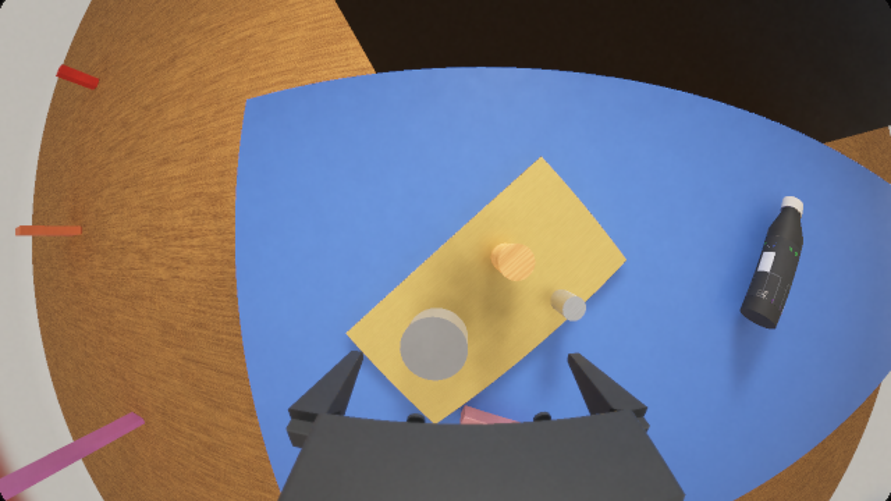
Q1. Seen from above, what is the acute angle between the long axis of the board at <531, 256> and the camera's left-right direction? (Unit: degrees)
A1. 42°

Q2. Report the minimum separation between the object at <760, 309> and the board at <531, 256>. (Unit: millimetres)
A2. 159 mm

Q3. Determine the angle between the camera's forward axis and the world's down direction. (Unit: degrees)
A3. 4°

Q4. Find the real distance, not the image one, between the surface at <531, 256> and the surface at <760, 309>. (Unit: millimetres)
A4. 260 mm

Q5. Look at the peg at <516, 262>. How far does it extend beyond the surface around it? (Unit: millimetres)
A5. 58 mm

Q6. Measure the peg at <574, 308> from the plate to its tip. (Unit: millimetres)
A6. 34 mm

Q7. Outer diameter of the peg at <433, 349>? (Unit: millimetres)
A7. 48 mm

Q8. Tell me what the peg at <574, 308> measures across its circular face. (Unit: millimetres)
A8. 17 mm

